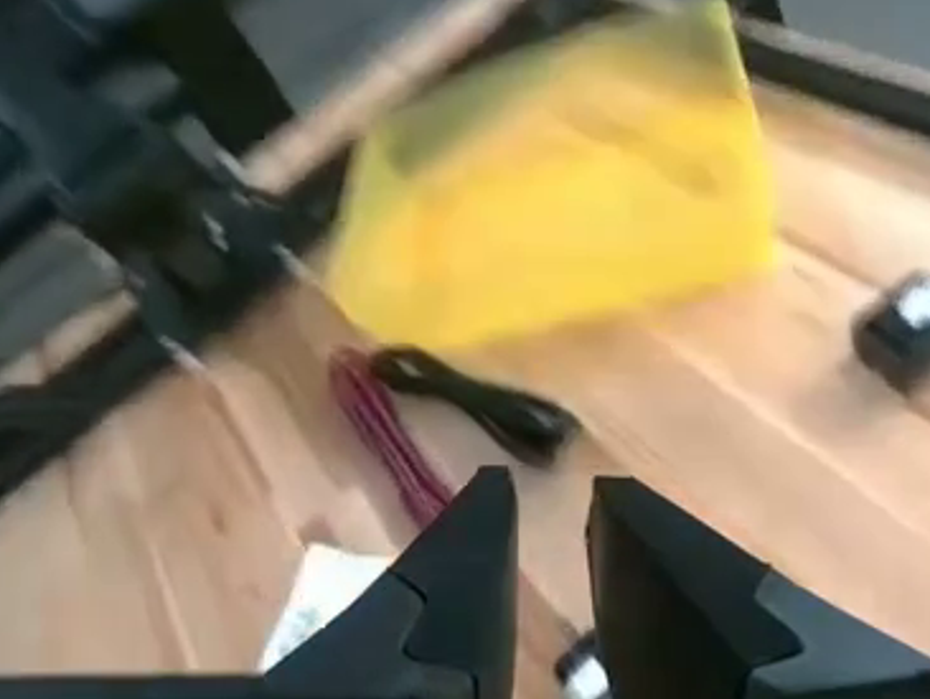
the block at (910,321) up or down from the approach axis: down
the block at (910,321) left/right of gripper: right
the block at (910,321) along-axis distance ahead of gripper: 252 millimetres
